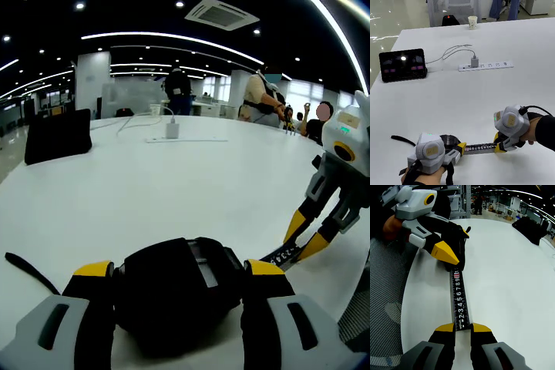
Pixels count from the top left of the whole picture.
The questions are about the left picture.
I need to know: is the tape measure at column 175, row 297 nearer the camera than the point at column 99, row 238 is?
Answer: yes
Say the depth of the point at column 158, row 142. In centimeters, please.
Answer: The point at column 158, row 142 sits about 50.4 cm away.
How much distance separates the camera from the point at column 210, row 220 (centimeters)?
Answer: 22.5 cm.
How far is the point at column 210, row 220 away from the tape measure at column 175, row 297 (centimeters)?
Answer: roughly 16.5 cm
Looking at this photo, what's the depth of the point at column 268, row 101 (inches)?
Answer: Roughly 48.0 in from the viewpoint.
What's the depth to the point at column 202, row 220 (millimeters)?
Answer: Maybe 224 mm.
